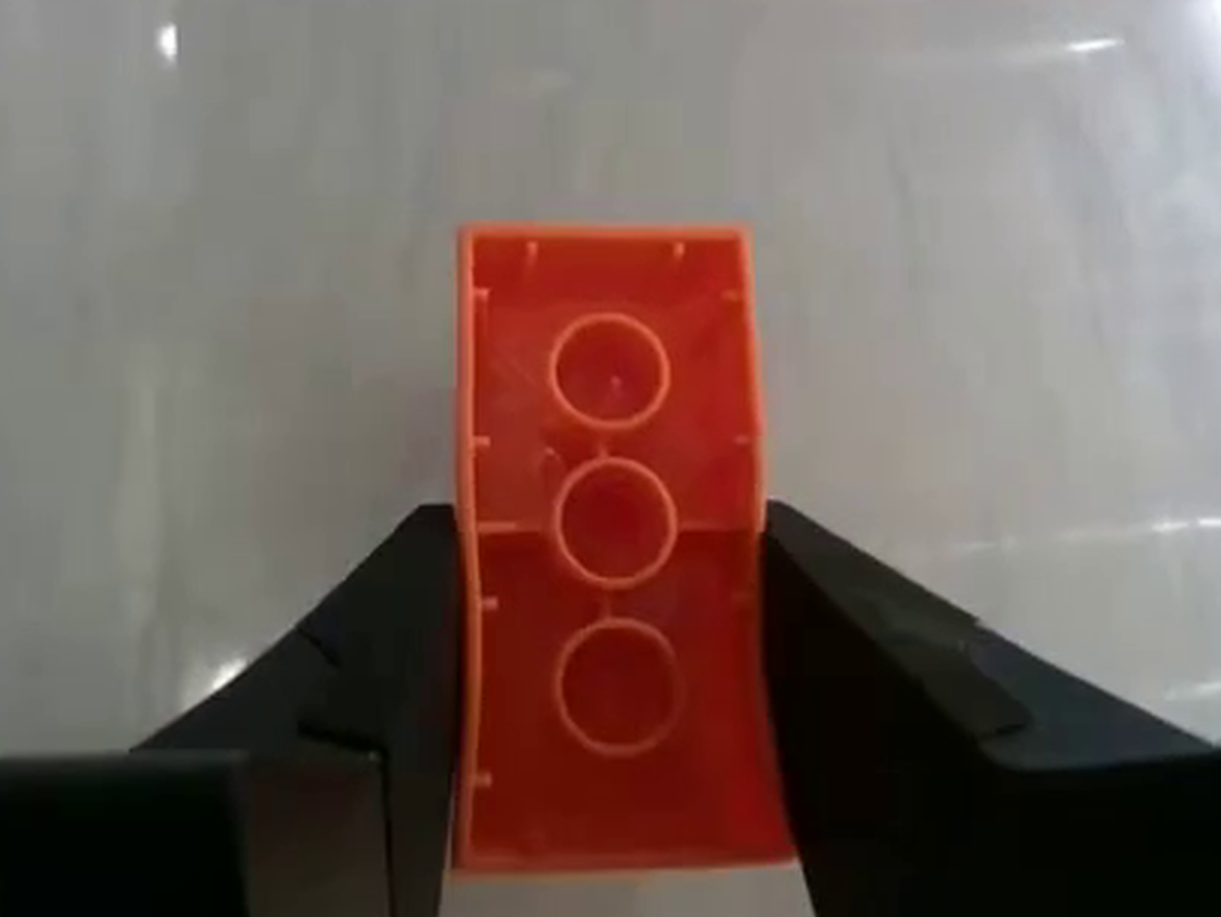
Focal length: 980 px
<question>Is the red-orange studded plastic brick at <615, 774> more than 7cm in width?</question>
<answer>No</answer>
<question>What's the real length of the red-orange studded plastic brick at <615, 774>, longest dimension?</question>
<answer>About 63mm</answer>
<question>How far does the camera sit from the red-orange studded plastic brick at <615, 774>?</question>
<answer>About 92mm</answer>
